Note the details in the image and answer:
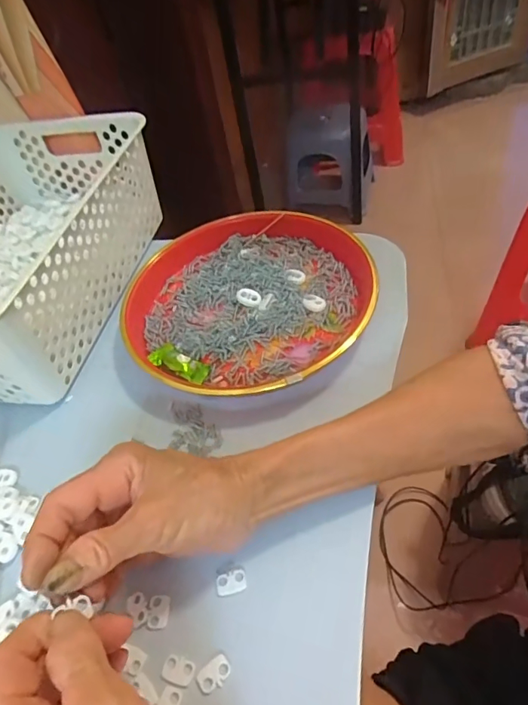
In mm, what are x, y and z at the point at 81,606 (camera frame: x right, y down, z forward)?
(-89, 124, 235)

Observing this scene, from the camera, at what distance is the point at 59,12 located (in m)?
1.383

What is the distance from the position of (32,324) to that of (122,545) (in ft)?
0.634

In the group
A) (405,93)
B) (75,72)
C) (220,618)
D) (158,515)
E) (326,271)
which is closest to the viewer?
(158,515)

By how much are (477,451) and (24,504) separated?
31.1cm

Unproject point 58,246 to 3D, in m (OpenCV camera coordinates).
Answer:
(-0.162, -0.083, 0.379)

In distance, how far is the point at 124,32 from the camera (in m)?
1.473

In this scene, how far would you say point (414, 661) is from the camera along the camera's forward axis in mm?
387

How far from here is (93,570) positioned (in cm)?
23.9

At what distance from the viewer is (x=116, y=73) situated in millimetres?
1576

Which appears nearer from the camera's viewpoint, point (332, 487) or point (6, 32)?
point (332, 487)

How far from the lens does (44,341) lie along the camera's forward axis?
371mm

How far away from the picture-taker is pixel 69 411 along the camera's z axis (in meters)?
0.405

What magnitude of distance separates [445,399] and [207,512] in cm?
15.4

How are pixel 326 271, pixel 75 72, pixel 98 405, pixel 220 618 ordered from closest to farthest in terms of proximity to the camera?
pixel 220 618
pixel 98 405
pixel 326 271
pixel 75 72

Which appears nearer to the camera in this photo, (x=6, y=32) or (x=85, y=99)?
(x=6, y=32)

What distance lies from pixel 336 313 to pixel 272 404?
0.102 metres

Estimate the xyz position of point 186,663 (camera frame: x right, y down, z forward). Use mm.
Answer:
(-43, 171, 265)

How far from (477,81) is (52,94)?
8.110 ft

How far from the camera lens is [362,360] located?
0.385 metres

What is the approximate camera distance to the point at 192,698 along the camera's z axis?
0.253 m

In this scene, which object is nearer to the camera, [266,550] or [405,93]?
[266,550]
